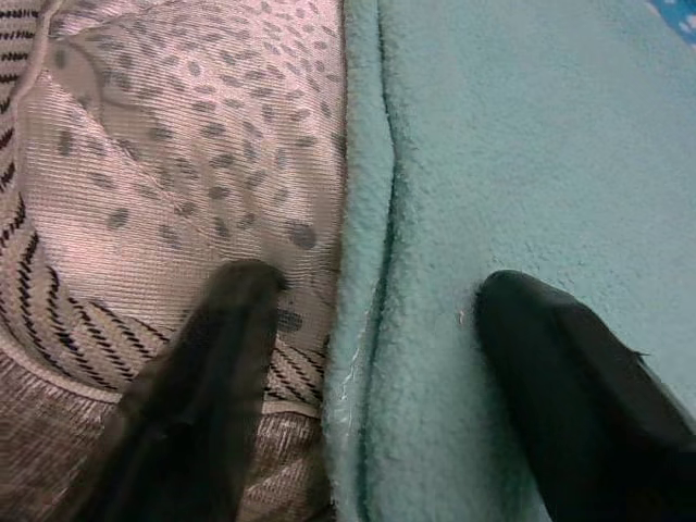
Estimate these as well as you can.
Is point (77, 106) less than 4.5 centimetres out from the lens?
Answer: No
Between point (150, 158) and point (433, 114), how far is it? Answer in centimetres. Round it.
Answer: About 6 centimetres
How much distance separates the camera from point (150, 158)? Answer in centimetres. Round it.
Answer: About 9 centimetres
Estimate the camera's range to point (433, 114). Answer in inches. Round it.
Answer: About 4 inches
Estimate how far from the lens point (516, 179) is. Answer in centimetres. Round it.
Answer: About 12 centimetres
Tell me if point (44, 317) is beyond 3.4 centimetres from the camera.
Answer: Yes
